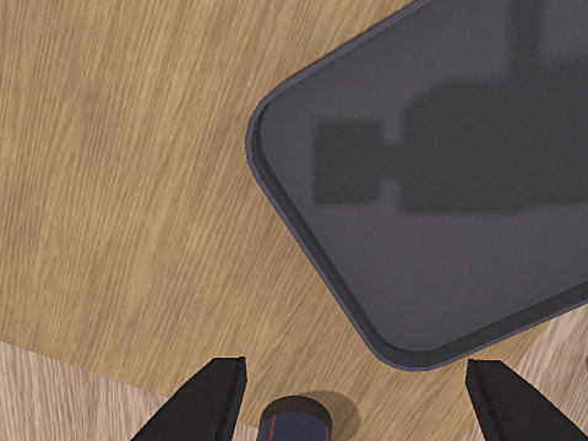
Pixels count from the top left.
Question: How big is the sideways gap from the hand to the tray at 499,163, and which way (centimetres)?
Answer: 8.3 centimetres right

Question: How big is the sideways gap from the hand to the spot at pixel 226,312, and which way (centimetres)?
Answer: 7.9 centimetres left

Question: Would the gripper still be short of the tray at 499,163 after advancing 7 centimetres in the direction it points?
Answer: Yes

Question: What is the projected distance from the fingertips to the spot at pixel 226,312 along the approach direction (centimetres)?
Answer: Roughly 13.1 centimetres

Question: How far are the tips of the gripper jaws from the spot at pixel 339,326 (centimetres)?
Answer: Roughly 15.1 centimetres

